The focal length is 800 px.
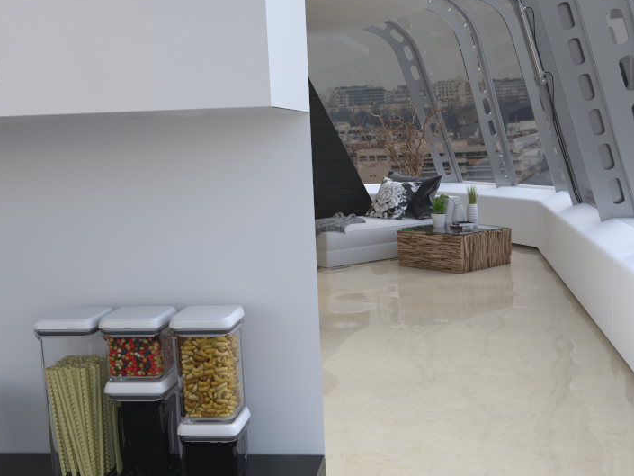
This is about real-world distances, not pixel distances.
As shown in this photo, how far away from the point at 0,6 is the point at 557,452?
3.15 meters

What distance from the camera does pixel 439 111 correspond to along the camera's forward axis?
1190cm

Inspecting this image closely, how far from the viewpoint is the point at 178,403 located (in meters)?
1.52

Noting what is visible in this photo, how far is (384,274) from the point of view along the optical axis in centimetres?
851

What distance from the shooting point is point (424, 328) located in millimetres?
6052

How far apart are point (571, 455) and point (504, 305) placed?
3.25 metres

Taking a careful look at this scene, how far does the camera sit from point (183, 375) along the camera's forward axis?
4.68 feet

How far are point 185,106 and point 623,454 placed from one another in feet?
10.1

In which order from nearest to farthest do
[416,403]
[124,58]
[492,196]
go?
1. [124,58]
2. [416,403]
3. [492,196]

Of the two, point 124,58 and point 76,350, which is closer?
point 124,58

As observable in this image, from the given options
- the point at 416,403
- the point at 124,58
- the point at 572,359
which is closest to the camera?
the point at 124,58

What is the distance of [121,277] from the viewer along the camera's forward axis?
5.23 feet

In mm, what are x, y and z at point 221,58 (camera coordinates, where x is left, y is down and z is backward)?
(135, -256, -1159)

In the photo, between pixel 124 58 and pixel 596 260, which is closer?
pixel 124 58

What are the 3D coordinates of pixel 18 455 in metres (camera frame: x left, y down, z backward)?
(0.61, 0.44, -1.65)

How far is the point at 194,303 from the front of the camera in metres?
1.58

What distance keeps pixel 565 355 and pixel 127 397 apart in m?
4.22

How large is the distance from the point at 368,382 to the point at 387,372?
0.73 ft

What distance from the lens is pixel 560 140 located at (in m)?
7.98

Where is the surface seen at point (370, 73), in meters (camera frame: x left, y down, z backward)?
(-0.79, -2.43, -11.87)

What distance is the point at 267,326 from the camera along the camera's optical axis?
1.56m

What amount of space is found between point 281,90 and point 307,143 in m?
0.26

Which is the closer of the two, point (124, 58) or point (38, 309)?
point (124, 58)
